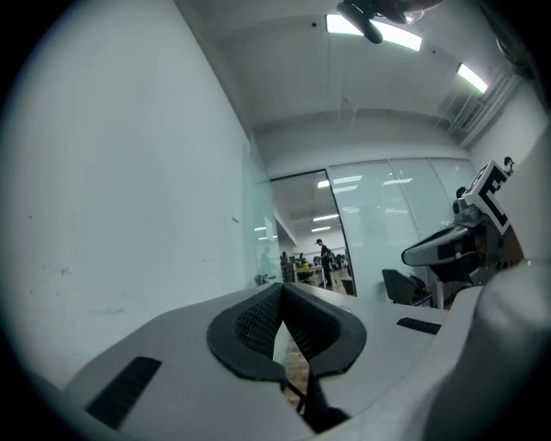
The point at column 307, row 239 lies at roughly 16.5 feet from the camera.
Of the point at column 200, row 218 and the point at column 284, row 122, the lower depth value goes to the point at column 200, row 218.
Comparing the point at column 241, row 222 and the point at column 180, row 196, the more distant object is the point at column 241, row 222.
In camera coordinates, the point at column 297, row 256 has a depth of 16.1 feet.
